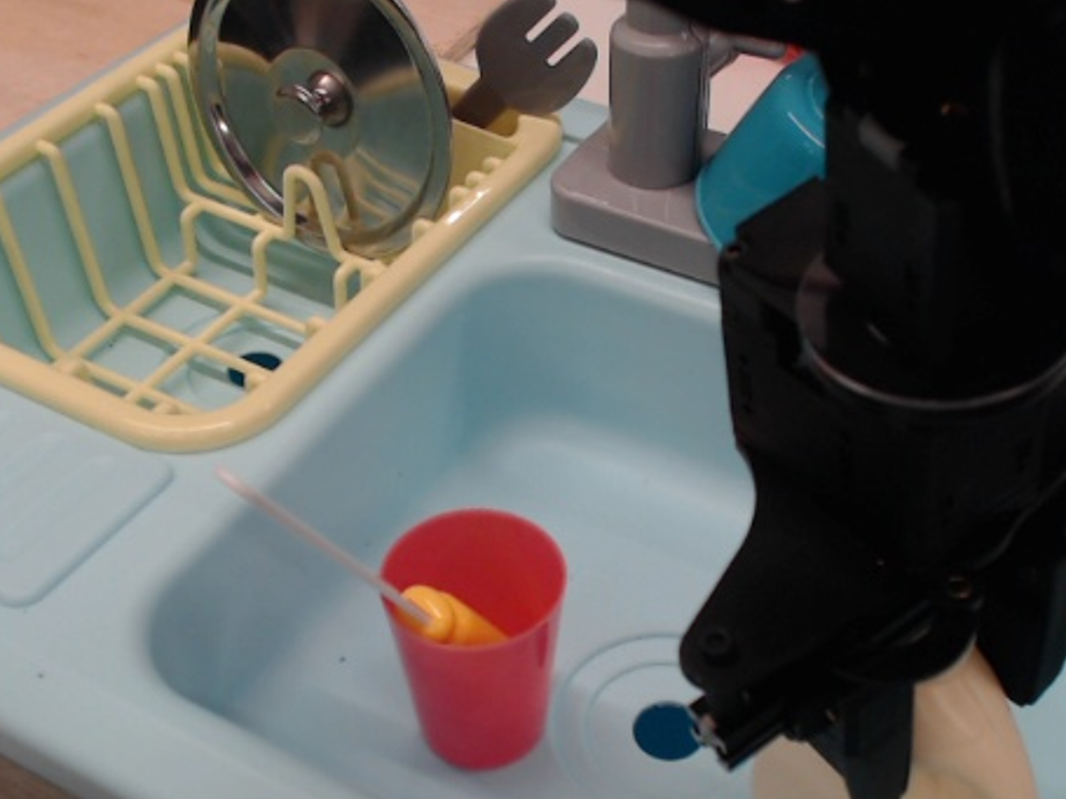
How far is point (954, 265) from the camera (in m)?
0.175
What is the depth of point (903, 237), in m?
0.180
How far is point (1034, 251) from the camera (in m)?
0.167
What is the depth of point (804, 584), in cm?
22.9
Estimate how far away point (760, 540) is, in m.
0.236
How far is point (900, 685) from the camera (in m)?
0.236
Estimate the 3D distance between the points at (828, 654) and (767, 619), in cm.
1.5
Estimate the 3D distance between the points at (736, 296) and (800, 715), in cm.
7.3
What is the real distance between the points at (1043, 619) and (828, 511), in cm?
5.5
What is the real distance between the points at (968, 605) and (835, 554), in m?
0.065
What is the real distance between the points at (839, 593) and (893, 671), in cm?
2.0
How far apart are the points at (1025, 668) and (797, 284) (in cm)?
11.0
